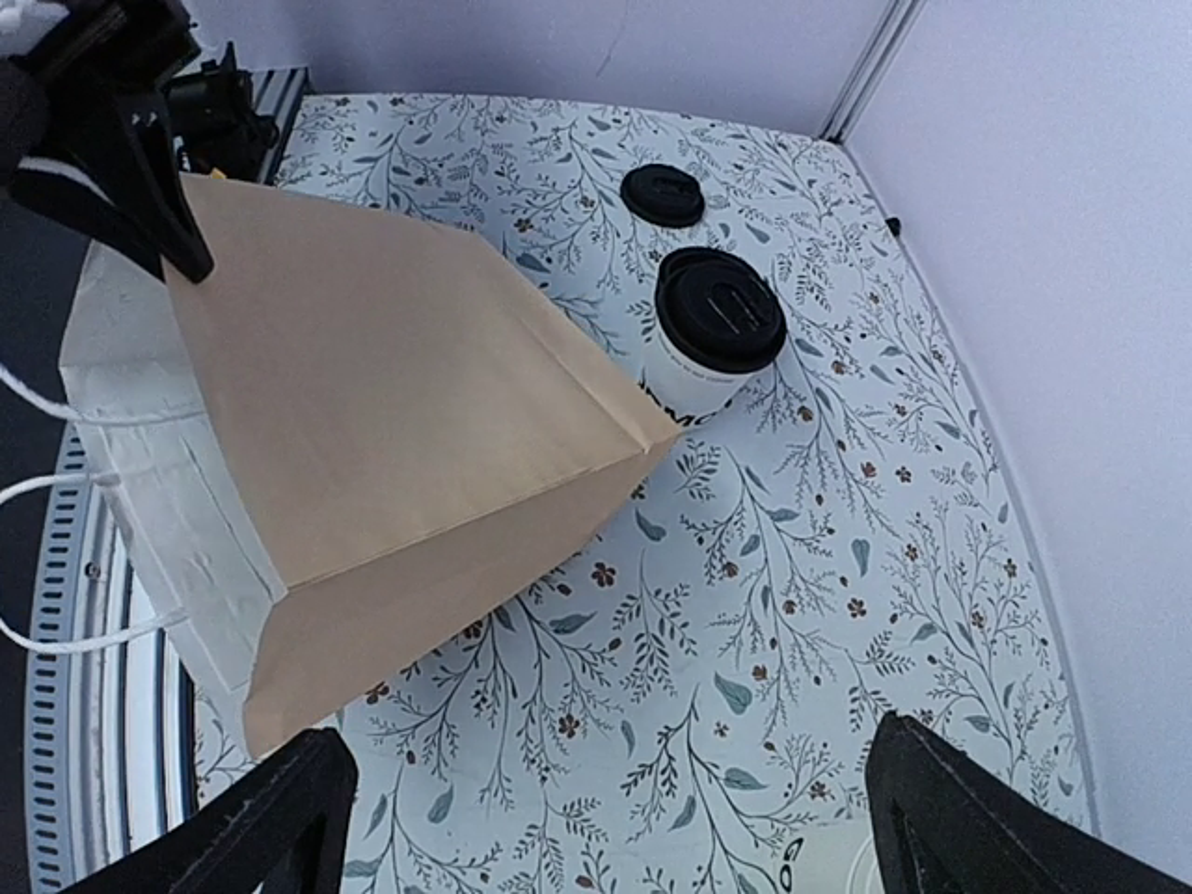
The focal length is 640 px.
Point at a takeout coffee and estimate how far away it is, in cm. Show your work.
Pixel: (717, 332)
Endpoints: (656, 285), (748, 377)
Apparent size = sqrt((748 - 656)^2 + (377 - 285)^2) = 130 px
Actual size: about 8.5 cm
Depth = focal length * actual size / apparent size = 640 * 8.5 / 130 = 41.8 cm
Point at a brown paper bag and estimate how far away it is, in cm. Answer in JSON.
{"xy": [373, 410], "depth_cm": 21.8}
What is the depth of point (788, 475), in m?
0.493
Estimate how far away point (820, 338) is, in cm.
57.6
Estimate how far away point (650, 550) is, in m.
0.438
